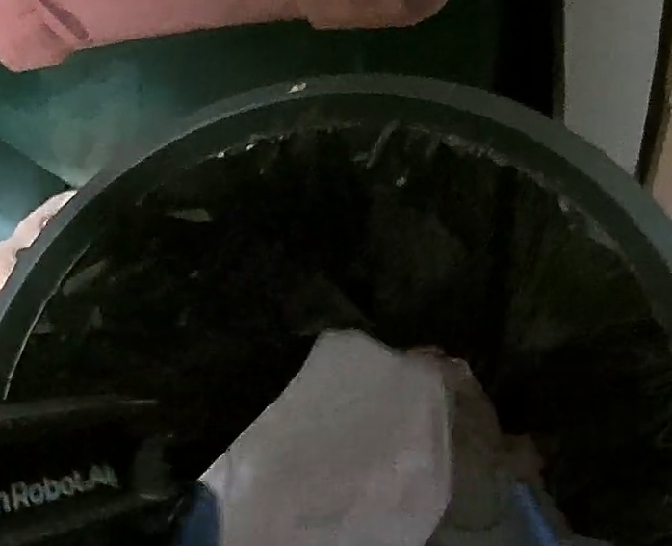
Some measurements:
Give the 3D distance separating the point at (624, 211) and the point at (73, 256). Answer in cm. -> 20.1
Tell me which of the point at (277, 273) and the point at (73, 256) sits nearer to the lens. -> point at (73, 256)
Please verify whether the lens is less than 7 centimeters from the point at (624, 211). -> nope
What is the distance between the camera and the point at (359, 176) (cm)? -> 23.7
i need the depth for the point at (50, 96)
Answer in cm. -> 46.9
Checking: how far is the point at (348, 143) from my camera right now (cm)? -> 22.4
how far away is the point at (489, 210) from the camera in this shot
Answer in cm. -> 21.8
